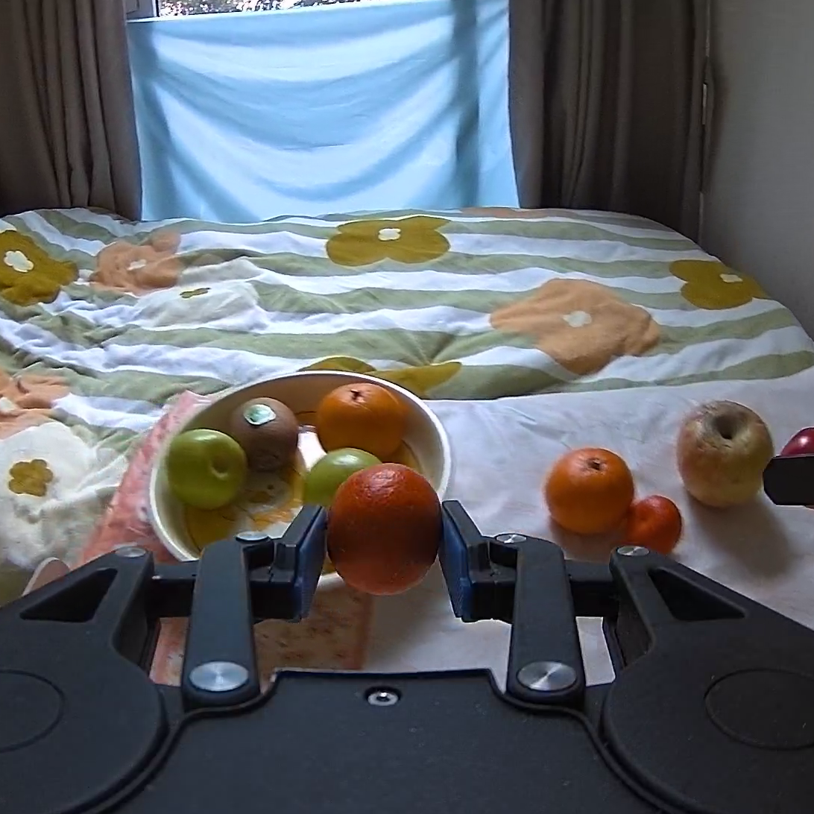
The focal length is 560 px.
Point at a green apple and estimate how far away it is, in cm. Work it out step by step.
Location: (206, 463)
Endpoints: (206, 428), (206, 508)
Size in the image = 508 - 428 = 80 px
True size ≈ 5.1 cm
Depth = focal length * true size / size in the image = 560 * 5.1 / 80 = 35.7 cm
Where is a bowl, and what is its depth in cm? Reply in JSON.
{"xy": [267, 503], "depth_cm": 36.2}
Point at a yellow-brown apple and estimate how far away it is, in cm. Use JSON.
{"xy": [723, 446], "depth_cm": 30.7}
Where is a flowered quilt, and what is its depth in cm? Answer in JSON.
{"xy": [23, 345], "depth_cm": 91.9}
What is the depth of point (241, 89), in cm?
140.6
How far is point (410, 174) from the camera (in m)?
1.565
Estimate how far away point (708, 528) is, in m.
0.319
